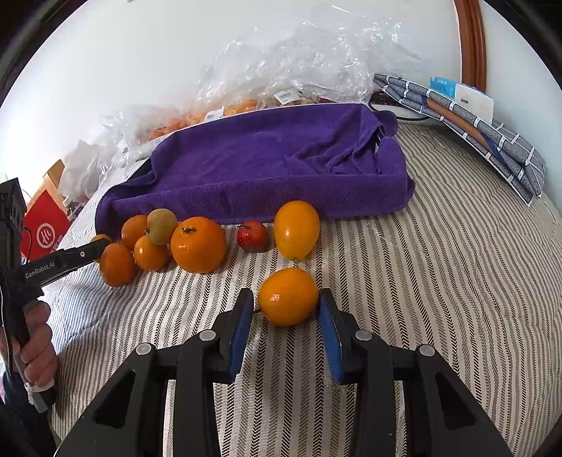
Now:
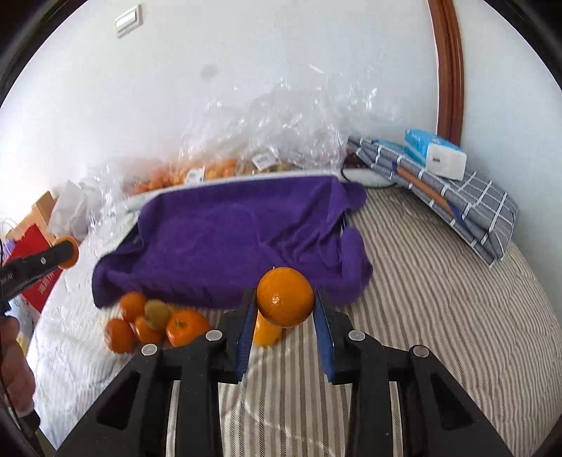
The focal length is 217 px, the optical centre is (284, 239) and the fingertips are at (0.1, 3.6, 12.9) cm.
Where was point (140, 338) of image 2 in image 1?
[140, 260]
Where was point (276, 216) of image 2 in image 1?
[304, 138]
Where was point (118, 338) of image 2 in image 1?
[115, 267]
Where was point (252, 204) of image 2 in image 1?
[277, 131]
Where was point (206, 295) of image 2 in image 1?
[225, 206]
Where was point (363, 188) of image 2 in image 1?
[393, 116]
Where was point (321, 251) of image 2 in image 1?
[356, 163]
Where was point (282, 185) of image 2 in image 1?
[308, 112]
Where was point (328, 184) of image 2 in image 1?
[357, 111]
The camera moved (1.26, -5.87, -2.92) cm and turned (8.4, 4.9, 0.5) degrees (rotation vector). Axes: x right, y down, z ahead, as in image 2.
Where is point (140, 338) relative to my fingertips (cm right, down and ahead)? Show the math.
In image 1: (140, 260)
Lens distortion: too large to triangulate
Depth by eye ≈ 16.4 cm
Right of the camera ≈ -14.4 cm
Down from the camera ≈ 9.9 cm
From the fingertips = (right, down, depth) − fingertips = (-14.4, 9.9, 16.4) − (0.1, 3.6, 12.9) = (-14.5, 6.3, 3.5) cm
Between the fingers? no
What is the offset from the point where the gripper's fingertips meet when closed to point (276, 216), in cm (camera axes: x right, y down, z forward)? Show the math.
In image 1: (304, 138)
Lens distortion: too large to triangulate
Depth by eye ≈ 30.3 cm
Right of the camera = (x − centre x) × depth ÷ focal length = (276 − 284) × 30.3 ÷ 217 = -1.1 cm
Down from the camera = (y − centre y) × depth ÷ focal length = (216 − 239) × 30.3 ÷ 217 = -3.2 cm
From the fingertips = (right, down, depth) − fingertips = (-1.1, -3.2, 30.3) − (0.1, 3.6, 12.9) = (-1.2, -6.8, 17.4) cm
Between the fingers? no
